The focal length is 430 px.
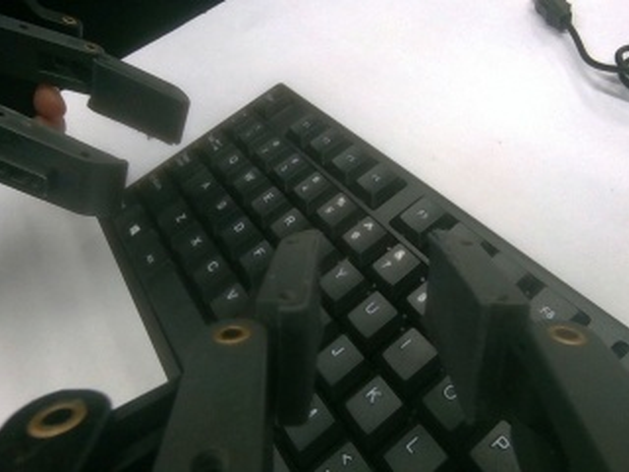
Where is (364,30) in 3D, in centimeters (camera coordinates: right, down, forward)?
(3.6, -14.6, 30.2)

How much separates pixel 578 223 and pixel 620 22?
0.15m

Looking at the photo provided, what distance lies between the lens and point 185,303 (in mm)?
177

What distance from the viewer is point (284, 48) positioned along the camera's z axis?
317 millimetres

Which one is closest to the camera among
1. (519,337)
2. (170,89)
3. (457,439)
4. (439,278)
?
(519,337)

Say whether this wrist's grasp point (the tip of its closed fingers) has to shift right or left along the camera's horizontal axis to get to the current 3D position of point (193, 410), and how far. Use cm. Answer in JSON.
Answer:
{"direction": "left", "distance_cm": 3.0}

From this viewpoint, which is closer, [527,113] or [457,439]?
[457,439]

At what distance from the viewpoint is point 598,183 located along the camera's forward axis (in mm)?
178

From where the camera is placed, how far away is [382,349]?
0.14 metres

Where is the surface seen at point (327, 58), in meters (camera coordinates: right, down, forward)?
(0.009, -0.123, 0.294)

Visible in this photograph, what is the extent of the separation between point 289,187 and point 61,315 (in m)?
0.13

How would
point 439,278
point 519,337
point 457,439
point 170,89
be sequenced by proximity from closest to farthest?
point 519,337
point 439,278
point 457,439
point 170,89

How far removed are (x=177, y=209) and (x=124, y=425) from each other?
0.16 meters

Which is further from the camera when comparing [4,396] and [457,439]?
[4,396]

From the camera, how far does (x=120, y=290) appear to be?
8.51 inches

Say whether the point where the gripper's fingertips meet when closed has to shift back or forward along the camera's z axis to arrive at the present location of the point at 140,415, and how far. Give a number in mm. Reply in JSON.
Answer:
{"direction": "back", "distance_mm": 49}

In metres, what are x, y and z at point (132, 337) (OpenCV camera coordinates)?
(-0.082, 0.046, 0.197)

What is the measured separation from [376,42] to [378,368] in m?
0.23

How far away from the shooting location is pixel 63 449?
2.05 inches

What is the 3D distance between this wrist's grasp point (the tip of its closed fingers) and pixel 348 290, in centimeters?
4.6

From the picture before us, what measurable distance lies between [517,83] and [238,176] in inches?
6.26

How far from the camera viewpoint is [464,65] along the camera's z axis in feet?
0.82

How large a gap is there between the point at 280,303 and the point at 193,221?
0.14 m

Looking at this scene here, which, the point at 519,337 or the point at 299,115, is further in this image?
the point at 299,115

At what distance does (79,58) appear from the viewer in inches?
7.14

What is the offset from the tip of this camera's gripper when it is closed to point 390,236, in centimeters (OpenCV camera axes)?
(1.5, -0.6, 5.4)

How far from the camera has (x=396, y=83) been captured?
0.26 m
